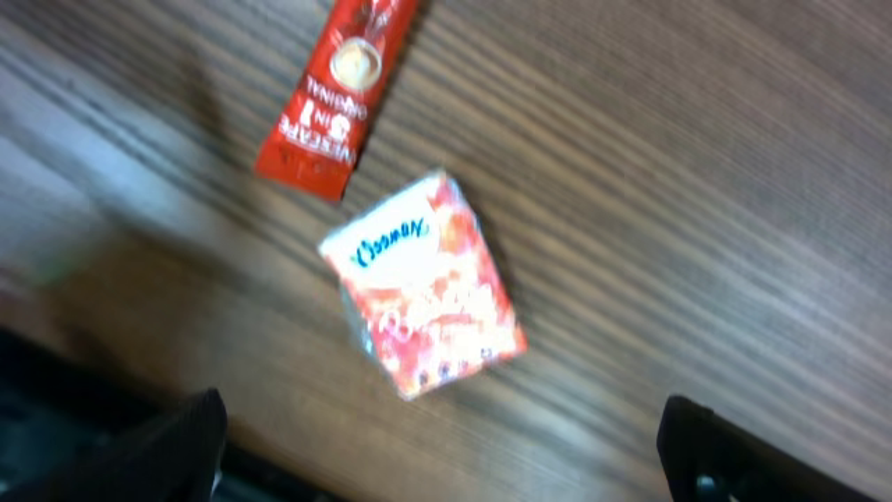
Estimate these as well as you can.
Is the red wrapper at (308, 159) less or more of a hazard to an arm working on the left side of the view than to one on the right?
more
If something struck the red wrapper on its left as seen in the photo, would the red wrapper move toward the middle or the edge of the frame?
the middle
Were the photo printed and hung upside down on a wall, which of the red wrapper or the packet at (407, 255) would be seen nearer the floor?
the red wrapper
